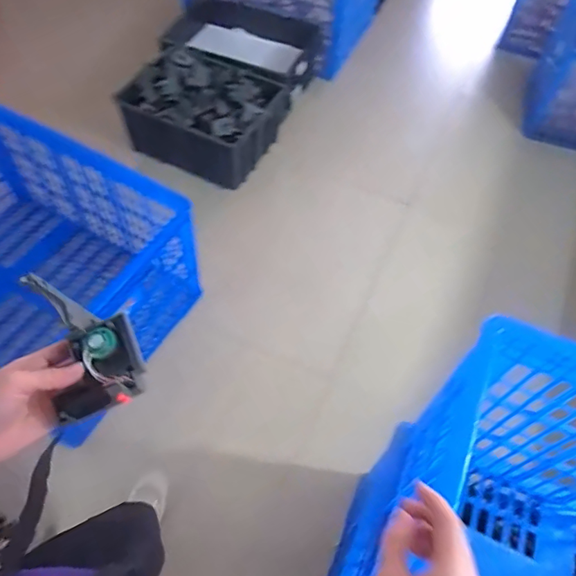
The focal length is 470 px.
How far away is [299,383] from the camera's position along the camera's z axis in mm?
1443

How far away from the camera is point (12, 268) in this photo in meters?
1.70

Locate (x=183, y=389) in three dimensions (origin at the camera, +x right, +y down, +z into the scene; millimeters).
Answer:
(-316, 307, 1427)

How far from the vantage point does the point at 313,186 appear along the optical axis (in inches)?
78.59

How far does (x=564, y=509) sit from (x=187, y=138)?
1.53 meters

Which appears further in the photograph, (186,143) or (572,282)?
(572,282)

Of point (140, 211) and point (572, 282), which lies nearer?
point (140, 211)

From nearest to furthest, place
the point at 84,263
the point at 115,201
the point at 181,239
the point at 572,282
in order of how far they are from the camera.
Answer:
the point at 181,239 → the point at 115,201 → the point at 84,263 → the point at 572,282

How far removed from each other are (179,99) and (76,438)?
1.22 metres

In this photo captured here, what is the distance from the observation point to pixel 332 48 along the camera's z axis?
2269 mm

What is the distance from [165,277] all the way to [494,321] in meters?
1.05

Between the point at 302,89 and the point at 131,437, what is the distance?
1.74 m

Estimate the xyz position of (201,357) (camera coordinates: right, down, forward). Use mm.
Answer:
(-276, 221, 1494)

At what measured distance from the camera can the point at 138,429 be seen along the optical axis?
1.34m

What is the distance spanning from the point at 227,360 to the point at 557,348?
1.07 metres

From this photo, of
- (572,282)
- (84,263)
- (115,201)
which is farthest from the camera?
(572,282)

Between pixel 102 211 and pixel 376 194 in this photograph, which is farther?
pixel 376 194

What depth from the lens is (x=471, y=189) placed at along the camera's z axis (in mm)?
2199

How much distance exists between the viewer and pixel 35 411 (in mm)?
401

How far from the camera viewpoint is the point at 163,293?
149.0cm

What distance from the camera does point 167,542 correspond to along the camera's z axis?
1.24m

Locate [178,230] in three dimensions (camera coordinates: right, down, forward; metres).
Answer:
(-0.294, -0.153, 1.260)

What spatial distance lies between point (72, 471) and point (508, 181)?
2.11 metres
